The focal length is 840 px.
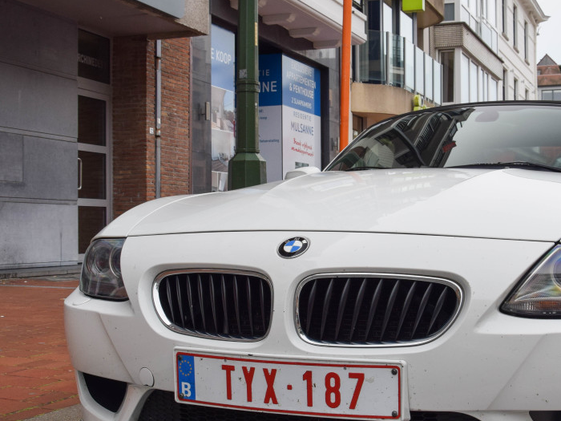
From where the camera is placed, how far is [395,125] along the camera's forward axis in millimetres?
4228

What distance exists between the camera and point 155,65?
12105mm

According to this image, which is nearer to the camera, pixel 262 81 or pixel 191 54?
pixel 191 54

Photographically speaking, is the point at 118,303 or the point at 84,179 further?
the point at 84,179

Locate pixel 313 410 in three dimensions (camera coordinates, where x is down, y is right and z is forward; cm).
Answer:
(51, 8, 214)

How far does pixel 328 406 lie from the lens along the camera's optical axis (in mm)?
2130

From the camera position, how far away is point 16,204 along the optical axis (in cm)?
1032

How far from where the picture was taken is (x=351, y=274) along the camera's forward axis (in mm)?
2202

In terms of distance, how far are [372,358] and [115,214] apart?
10.4m

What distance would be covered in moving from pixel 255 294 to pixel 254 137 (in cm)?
438

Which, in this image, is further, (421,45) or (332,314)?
(421,45)

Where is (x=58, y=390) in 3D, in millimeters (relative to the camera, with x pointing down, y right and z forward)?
(811, -991, 3879)

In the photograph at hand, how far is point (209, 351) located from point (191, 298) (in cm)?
21

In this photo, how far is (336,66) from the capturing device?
694 inches

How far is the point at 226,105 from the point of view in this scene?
13.9 m

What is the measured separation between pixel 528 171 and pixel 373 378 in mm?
1422

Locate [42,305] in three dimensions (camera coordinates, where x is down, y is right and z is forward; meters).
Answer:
(0.79, -1.96, 7.14)

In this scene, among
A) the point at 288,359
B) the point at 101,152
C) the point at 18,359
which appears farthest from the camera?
the point at 101,152

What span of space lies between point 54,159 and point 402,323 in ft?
30.8

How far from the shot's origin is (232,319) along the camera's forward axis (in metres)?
2.36

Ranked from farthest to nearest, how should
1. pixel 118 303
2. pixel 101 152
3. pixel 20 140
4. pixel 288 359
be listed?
1. pixel 101 152
2. pixel 20 140
3. pixel 118 303
4. pixel 288 359

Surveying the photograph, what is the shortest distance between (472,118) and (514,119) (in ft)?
0.67

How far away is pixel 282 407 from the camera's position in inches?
85.8
